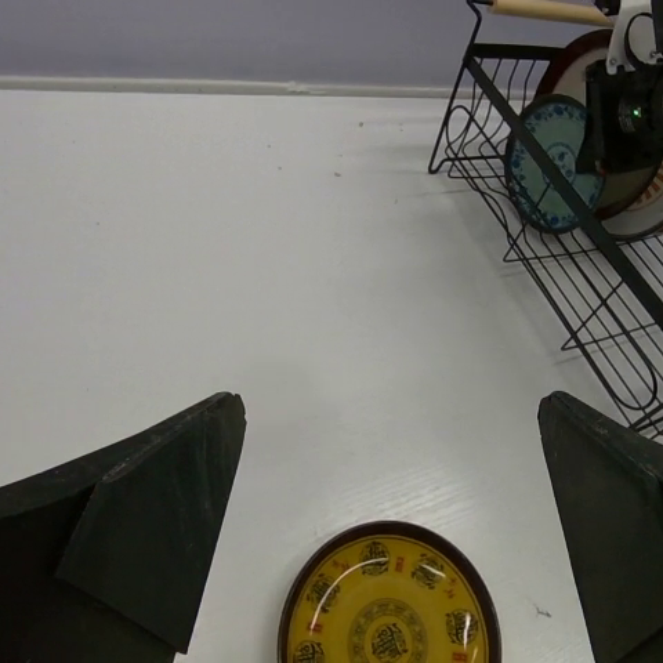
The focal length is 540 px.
Is the amber-yellow plate at (388,593) rightward of where the gripper currently is? Answer: No.
Determine if the end effector, advanced 2 inches along its pointing direction, would still be short of the amber-yellow plate at (388,593). Answer: No.
